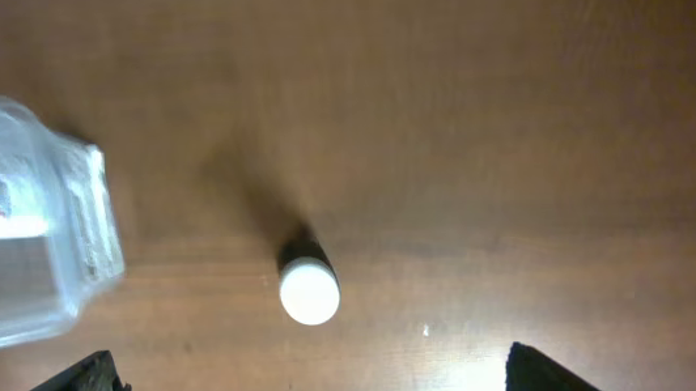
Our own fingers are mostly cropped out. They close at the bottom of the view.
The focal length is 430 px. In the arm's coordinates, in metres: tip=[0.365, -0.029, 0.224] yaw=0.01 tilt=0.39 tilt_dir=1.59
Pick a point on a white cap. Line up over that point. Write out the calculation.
White cap: at (309, 288)
Spot straight below the gripper: (298, 272)
Offset right in the picture ≈ 0.006 m
Offset up in the picture ≈ -0.008 m
Picture right, in the arm's axes = (cos(yaw), sin(yaw)) = (cos(0.01), sin(0.01)) = (1.000, 0.010)
Picture up, in the arm's axes = (-sin(yaw), cos(yaw)) = (-0.010, 1.000)
Move = offset right × picture right + offset up × picture up = 0.006 × (1.000, 0.010) + (-0.008) × (-0.010, 1.000) = (0.006, -0.008) m
Target = tip + move = (0.365, -0.029) + (0.006, -0.008) = (0.371, -0.037) m
Length of the move = √(0.006² + (-0.008)²) = 0.010 m
Lined up to begin with (within 0.02 m)? 0.010 < 0.02, so yes
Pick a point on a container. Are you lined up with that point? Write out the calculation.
Container: at (1, 254)
Spot straight below the gripper: (298, 272)
Offset right in the picture ≈ -0.237 m
Offset up in the picture ≈ -0.004 m
Picture right, in the arm's axes = (cos(yaw), sin(yaw)) = (cos(0.01), sin(0.01)) = (1.000, 0.010)
Picture up, in the arm's axes = (-sin(yaw), cos(yaw)) = (-0.010, 1.000)
Move = offset right × picture right + offset up × picture up = -0.237 × (1.000, 0.010) + (-0.004) × (-0.010, 1.000) = (-0.237, -0.006) m
Target = tip + move = (0.365, -0.029) + (-0.237, -0.006) = (0.128, -0.035) m
Length of the move = √((-0.237)² + (-0.006)²) = 0.237 m
Lined up (within 0.02 m)? 0.237 ≥ 0.02, so no
